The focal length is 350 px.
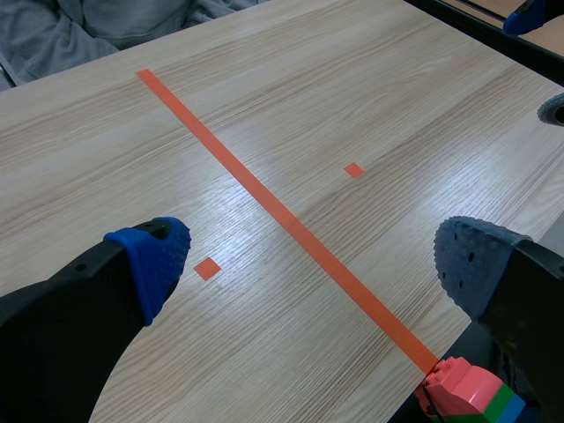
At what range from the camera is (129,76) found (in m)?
0.509

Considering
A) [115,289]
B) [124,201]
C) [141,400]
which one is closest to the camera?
[115,289]

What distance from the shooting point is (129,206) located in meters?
0.387

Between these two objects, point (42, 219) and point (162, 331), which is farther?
point (42, 219)

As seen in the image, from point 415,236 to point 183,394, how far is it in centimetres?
28.5

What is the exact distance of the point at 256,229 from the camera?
15.04 inches

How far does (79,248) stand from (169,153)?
0.498ft

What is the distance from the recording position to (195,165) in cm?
42.6

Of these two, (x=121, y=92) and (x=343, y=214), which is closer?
(x=343, y=214)

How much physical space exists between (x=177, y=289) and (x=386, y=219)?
0.241 metres

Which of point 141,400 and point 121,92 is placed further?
point 121,92

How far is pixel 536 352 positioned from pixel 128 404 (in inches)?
11.97

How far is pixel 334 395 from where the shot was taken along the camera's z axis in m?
0.298

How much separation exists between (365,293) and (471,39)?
564 millimetres

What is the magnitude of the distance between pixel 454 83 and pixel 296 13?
0.312 m

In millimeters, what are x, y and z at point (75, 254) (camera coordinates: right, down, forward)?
(-215, 37, 352)

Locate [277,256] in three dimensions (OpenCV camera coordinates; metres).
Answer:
(-0.008, 0.041, 0.366)

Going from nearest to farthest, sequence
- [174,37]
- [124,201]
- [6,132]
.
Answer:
[124,201] < [6,132] < [174,37]

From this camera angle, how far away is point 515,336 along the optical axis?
3.28 inches

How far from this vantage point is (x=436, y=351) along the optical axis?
323 millimetres

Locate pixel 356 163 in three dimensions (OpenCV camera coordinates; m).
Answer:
(0.092, -0.071, 0.447)

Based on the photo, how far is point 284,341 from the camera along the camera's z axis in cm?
32.0

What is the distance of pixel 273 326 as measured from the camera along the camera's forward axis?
0.326 meters
